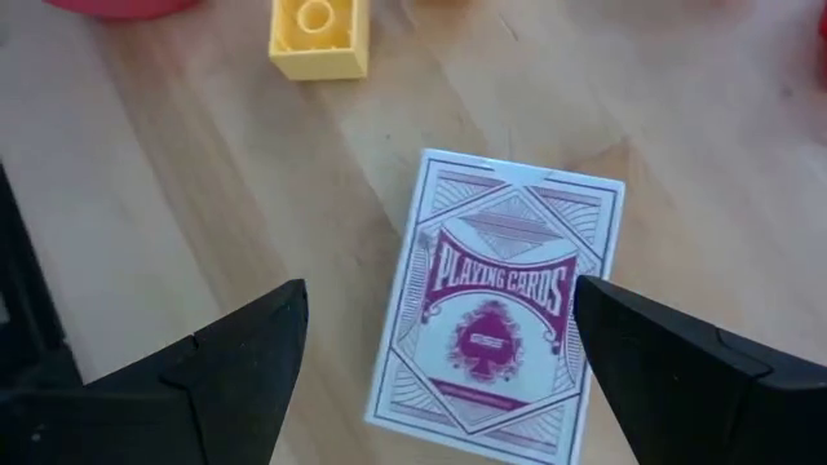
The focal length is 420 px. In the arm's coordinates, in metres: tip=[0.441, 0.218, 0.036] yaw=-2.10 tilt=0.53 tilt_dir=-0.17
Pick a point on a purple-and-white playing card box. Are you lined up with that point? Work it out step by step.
Purple-and-white playing card box: at (498, 304)
Where the gripper would land: (460, 298)
Gap right in the image ≈ 0.012 m
Gap up in the image ≈ -0.002 m
Image right, in the arm's axes = (cos(yaw), sin(yaw)) = (cos(-2.10), sin(-2.10)) = (-0.505, -0.863)
Image up, in the arm's axes = (-sin(yaw), cos(yaw)) = (0.863, -0.505)
Move = gap right × image right + gap up × image up = 0.012 × (-0.505, -0.863) + (-0.002) × (0.863, -0.505) = (-0.008, -0.009) m
Target = tip + move = (0.441, 0.218) + (-0.008, -0.009) = (0.433, 0.209) m
Length of the move = √((-0.008)² + (-0.009)²) = 0.012 m
Lined up (within 0.02 m)? 0.012 < 0.02, so yes
